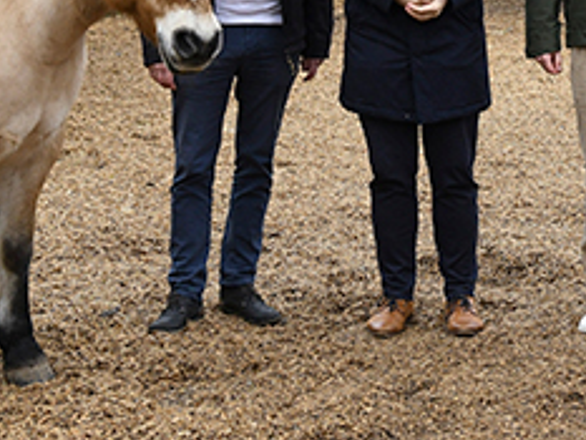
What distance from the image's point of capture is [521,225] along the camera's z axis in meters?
5.64

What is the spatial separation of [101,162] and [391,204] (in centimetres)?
306

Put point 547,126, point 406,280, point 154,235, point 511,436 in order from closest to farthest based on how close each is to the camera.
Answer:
1. point 511,436
2. point 406,280
3. point 154,235
4. point 547,126

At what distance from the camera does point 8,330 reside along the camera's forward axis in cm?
406

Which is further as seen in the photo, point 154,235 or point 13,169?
point 154,235

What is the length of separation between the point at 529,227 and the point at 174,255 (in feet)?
5.86

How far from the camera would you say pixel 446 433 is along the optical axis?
3.48m

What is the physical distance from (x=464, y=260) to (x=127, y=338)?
1.14 meters

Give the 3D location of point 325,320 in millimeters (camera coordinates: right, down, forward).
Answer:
(119, 348, 4527)

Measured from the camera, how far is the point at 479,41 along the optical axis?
4126 millimetres

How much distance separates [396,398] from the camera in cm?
376

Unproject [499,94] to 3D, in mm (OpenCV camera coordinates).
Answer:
(1393, -850, 8600)

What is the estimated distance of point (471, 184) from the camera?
4.30m

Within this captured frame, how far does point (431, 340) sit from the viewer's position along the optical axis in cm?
425

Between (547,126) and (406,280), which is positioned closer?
(406,280)

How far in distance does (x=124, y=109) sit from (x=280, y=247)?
320cm

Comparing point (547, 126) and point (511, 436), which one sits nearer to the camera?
point (511, 436)

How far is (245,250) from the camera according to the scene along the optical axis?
456 centimetres

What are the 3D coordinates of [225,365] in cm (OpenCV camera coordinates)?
(-20, 45, 411)

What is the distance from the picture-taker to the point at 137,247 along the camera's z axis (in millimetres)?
5530

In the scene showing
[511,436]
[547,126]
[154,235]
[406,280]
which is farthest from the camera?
[547,126]

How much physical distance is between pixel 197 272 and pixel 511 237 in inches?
61.7

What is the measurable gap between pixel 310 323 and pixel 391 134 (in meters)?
0.75
